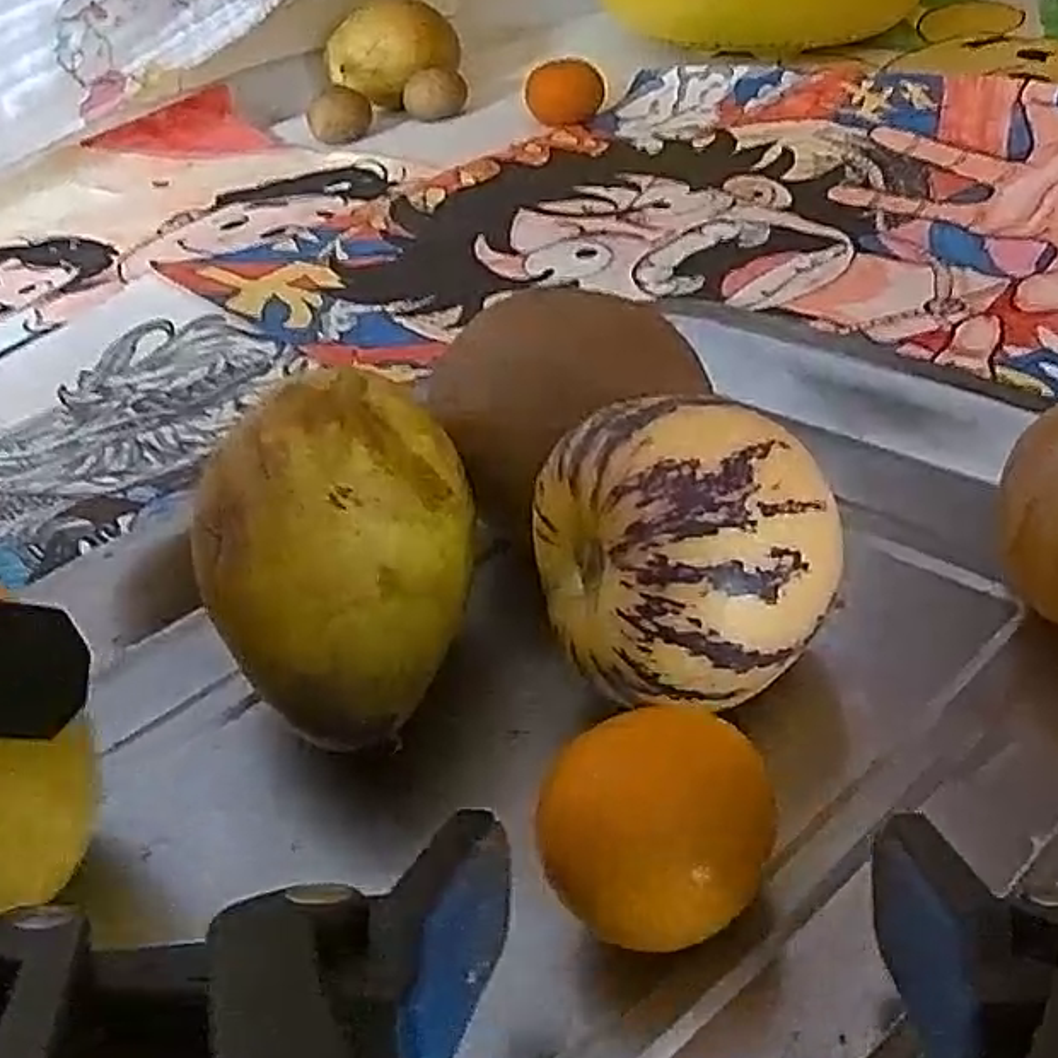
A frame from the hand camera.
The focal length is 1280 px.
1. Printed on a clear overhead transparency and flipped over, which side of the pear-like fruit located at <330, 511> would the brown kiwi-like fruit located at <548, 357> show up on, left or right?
Left
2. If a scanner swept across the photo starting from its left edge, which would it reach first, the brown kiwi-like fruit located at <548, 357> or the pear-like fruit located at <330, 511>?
The pear-like fruit
